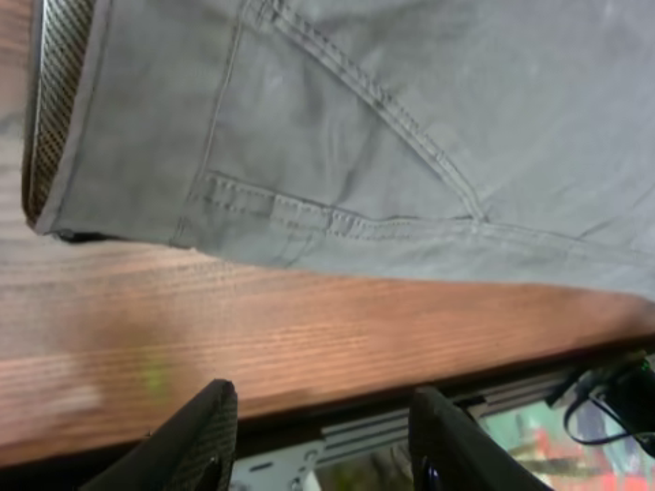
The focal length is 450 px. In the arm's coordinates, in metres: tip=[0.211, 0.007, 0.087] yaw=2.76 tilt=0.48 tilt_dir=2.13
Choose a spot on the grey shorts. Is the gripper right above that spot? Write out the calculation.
Grey shorts: pixel (434, 123)
Where the gripper would land: (219, 167)
Error right in the picture ≈ 0.096 m
Error up in the picture ≈ -0.001 m
Picture right, in the arm's axes = (cos(yaw), sin(yaw)) = (cos(2.76), sin(2.76)) = (-0.928, 0.372)
Picture up, in the arm's axes = (-sin(yaw), cos(yaw)) = (-0.372, -0.928)
Move = error right * picture right + error up * picture up = 0.096 * (-0.928, 0.372) + (-0.001) * (-0.372, -0.928) = (-0.089, 0.037) m
New position = tip + move = (0.211, 0.007) + (-0.089, 0.037) = (0.122, 0.044) m
Length of the move = sqrt((-0.089)^2 + 0.037^2) = 0.096 m
Lined up (within 0.02 m)? 0.096 >= 0.02, so no
